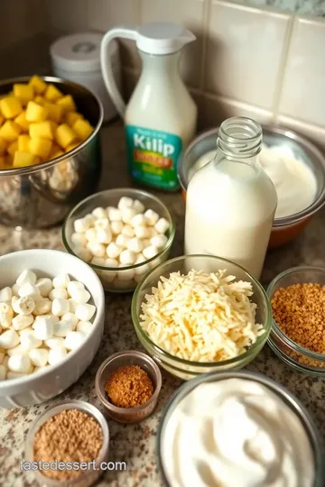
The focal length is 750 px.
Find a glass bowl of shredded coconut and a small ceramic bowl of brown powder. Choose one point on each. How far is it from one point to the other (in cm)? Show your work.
Glass bowl of shredded coconut: pixel (200, 315), depth ≈ 69.5 cm
Small ceramic bowl of brown powder: pixel (69, 445), depth ≈ 65.0 cm
Offset across the image ≈ 16.0 cm
Depth offset = 69.5 − 65.0 = 4.5 cm
Distance = √(offset across the image² + depth offset²) = √(16.0² + 4.5²) = 16.6 cm
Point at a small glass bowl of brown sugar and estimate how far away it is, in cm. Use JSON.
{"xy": [128, 386], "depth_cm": 69.3}
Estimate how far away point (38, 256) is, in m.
0.761
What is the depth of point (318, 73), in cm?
80.8
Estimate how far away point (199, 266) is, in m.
0.765
